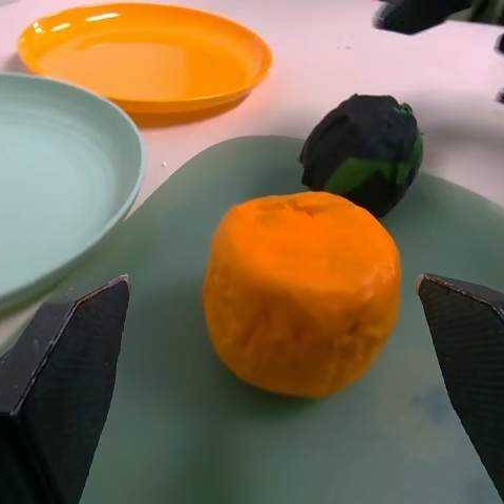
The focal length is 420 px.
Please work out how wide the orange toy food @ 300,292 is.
6.1 centimetres.
